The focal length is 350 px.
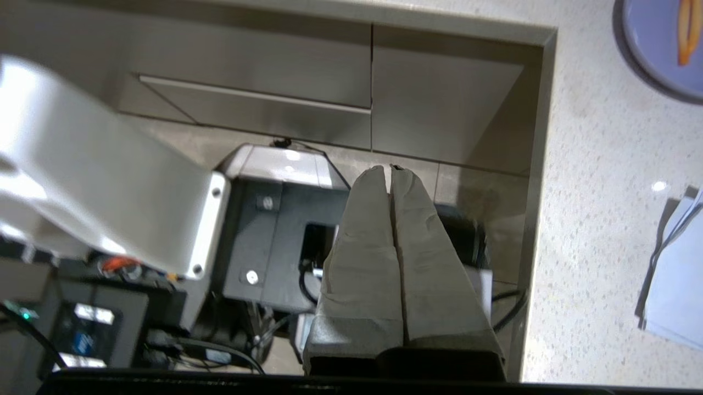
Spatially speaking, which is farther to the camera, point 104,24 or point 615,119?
point 104,24

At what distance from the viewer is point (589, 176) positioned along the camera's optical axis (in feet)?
1.27

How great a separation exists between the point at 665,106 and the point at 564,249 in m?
0.20

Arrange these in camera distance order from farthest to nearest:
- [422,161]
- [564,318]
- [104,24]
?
1. [422,161]
2. [104,24]
3. [564,318]

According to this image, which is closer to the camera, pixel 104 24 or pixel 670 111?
pixel 670 111

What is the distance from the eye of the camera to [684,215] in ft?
1.22

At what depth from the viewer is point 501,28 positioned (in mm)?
422

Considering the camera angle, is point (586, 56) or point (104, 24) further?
point (104, 24)

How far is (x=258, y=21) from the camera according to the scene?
0.49m

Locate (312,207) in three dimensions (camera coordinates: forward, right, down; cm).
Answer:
(45.2, -5.1, 1.1)

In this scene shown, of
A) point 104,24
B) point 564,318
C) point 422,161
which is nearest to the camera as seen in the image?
point 564,318

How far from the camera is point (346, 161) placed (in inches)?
45.72

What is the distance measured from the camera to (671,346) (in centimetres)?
35.9

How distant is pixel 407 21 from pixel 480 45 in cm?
10.8

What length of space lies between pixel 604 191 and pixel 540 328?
165 mm

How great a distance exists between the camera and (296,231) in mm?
451

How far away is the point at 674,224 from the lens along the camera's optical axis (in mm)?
373

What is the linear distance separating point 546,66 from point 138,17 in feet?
1.89

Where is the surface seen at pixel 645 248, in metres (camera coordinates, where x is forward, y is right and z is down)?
(0.374, 0.311, 0.053)

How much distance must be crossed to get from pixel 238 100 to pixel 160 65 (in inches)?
7.52

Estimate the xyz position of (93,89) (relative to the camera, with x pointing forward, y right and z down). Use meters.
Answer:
(0.925, -0.684, -0.288)

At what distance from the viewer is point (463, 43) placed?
0.47 m

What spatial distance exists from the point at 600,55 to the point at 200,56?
0.61 metres
